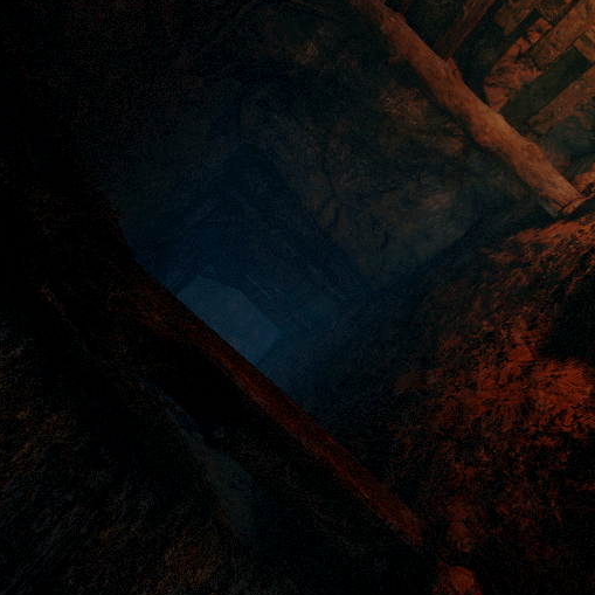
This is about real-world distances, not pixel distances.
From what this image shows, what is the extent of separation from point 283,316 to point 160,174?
7380mm

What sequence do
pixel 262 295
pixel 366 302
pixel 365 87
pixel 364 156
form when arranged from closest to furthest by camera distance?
pixel 365 87
pixel 364 156
pixel 366 302
pixel 262 295

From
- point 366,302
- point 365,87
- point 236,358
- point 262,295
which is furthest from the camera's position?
point 262,295

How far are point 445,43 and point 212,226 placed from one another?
7915 millimetres

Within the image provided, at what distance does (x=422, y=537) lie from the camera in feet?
7.70

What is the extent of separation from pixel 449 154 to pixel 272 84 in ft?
10.2

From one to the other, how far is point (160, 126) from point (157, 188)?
5.39 feet

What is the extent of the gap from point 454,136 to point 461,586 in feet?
17.0

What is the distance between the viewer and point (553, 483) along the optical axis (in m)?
2.08

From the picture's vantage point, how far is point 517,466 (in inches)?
91.2

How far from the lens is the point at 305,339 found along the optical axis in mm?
10702

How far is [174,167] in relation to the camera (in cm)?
659

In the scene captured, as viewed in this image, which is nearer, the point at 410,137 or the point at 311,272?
the point at 410,137

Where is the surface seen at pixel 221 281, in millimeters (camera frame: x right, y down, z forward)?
(-2633, -593, 12887)

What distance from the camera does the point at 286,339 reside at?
48.1ft

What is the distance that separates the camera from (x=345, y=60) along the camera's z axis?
5.11m

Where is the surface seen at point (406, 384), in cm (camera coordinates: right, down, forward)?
(117, 92, 407)

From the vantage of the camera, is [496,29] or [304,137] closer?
[496,29]

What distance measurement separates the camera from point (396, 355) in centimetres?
495

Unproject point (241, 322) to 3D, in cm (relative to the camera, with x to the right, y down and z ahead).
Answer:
(-260, 109, 1726)

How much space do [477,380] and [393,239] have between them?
4400 mm

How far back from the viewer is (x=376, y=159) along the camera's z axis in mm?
6389

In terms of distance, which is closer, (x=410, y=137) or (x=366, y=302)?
(x=410, y=137)
